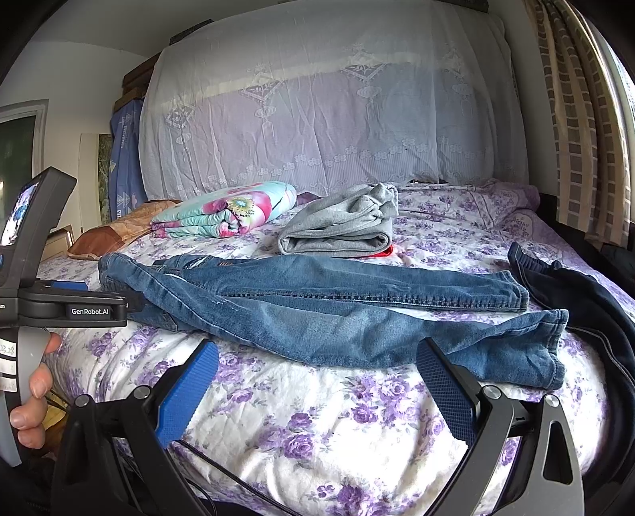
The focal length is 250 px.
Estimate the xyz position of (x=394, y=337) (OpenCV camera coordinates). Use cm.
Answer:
(7.6, 7.8, 22.5)

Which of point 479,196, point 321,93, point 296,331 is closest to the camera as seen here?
point 296,331

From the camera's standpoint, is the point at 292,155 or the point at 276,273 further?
the point at 292,155

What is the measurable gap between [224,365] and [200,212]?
0.620m

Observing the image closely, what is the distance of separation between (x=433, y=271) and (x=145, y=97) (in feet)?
5.362

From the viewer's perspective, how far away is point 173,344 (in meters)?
0.239

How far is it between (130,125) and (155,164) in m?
0.530

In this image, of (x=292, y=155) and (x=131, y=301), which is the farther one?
(x=292, y=155)

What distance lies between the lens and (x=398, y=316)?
249 mm

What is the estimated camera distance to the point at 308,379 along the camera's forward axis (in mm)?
192

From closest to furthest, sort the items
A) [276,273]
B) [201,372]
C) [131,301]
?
1. [201,372]
2. [131,301]
3. [276,273]

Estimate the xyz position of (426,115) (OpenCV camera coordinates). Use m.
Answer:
(0.407, -0.545, 0.755)

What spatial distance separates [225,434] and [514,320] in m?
0.278

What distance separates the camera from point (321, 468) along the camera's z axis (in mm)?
113

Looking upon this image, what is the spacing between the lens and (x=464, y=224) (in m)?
0.696

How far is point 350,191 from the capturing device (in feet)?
1.839

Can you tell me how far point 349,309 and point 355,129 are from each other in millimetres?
841

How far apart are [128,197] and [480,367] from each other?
73.54 inches

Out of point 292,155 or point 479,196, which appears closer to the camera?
point 479,196

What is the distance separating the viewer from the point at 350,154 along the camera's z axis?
91.4cm

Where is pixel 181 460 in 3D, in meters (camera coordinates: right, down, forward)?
(-0.100, 0.145, 0.112)

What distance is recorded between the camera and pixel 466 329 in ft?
0.614

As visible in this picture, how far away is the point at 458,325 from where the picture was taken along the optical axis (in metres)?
0.199
